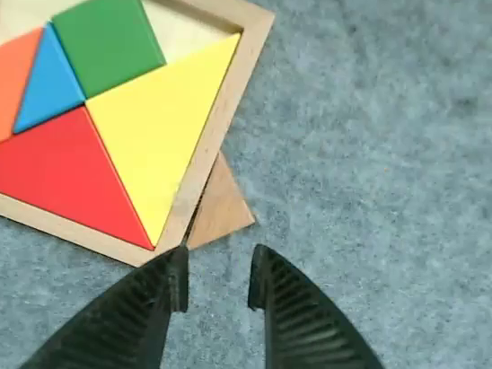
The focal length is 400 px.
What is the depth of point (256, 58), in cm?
16.3
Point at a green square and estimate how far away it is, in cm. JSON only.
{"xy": [106, 37], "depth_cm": 16.2}
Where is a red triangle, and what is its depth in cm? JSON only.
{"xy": [53, 173], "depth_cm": 17.3}
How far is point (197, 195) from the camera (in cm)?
17.3
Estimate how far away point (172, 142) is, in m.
0.169
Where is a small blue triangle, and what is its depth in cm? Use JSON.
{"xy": [48, 84], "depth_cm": 16.6}
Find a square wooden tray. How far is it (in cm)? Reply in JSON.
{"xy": [251, 46], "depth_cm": 16.2}
